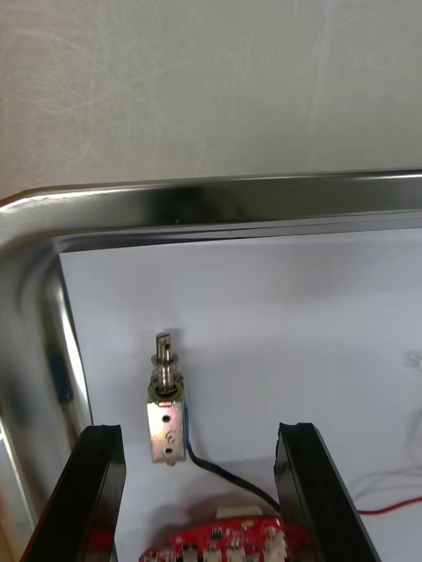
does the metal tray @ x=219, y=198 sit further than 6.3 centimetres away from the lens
Yes
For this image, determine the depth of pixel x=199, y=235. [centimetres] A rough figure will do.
12 centimetres
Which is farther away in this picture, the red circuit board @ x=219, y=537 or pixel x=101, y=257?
The red circuit board @ x=219, y=537
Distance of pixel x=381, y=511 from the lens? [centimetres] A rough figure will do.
18 centimetres
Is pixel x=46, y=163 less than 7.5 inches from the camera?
Yes
